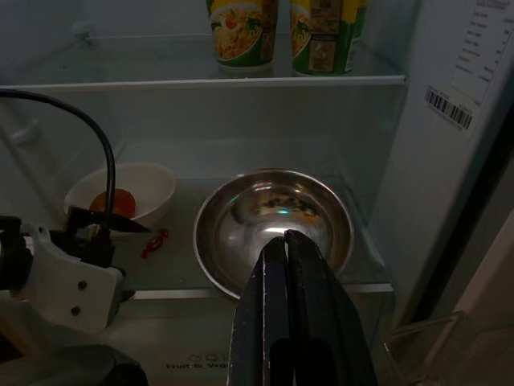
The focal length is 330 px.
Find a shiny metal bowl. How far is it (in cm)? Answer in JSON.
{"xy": [320, 215], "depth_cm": 40.8}
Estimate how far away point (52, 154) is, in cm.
44.3
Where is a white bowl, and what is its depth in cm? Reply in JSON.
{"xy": [150, 182], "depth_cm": 50.1}
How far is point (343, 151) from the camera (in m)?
0.546
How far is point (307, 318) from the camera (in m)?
0.069
